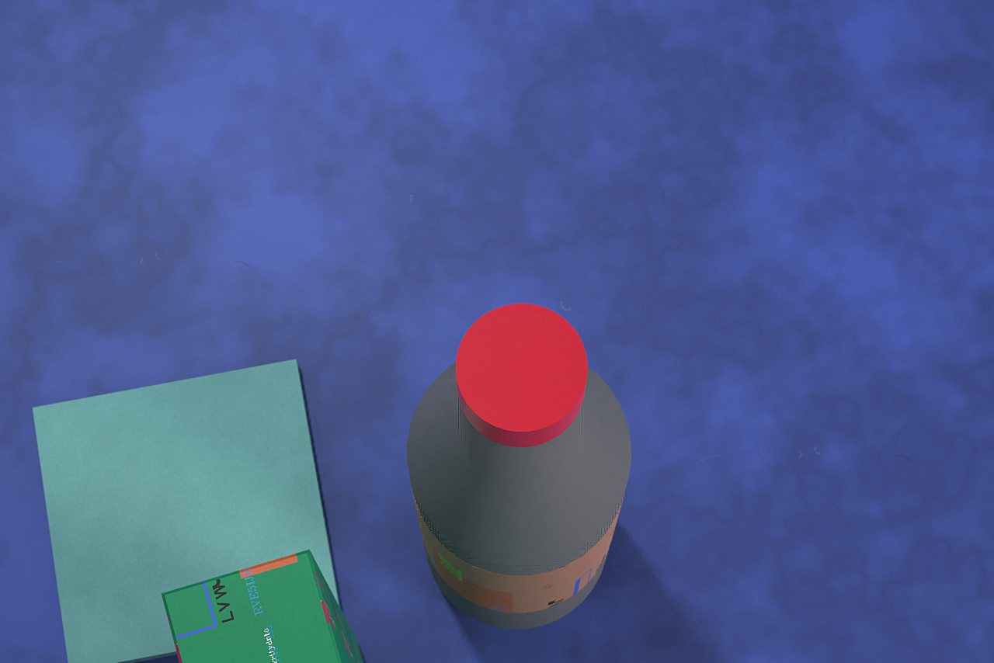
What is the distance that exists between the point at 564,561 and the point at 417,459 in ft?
0.169

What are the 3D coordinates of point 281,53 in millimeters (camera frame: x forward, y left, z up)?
(772, 75, 96)

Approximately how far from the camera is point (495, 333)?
507 mm

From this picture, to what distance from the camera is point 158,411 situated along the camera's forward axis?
0.732 metres

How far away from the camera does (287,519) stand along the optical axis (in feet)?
2.372

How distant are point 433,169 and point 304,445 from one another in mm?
106

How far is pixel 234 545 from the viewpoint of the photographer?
721 millimetres

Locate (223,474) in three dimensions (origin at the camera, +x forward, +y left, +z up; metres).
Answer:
(0.727, 0.089, -0.047)

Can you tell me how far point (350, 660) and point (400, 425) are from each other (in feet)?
0.479

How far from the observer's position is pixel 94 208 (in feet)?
2.488

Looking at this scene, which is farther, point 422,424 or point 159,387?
point 159,387

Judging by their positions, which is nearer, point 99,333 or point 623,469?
point 623,469

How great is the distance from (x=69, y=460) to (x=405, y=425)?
4.34 inches

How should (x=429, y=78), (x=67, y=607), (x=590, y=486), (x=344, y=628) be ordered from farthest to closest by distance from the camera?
(x=429, y=78) → (x=67, y=607) → (x=344, y=628) → (x=590, y=486)

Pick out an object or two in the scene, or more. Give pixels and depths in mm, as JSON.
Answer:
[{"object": "tile", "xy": [173, 499], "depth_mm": 725}]

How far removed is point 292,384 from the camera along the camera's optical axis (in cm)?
73.5

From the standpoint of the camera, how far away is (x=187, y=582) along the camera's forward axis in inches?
28.26

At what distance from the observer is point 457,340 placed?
0.746 m
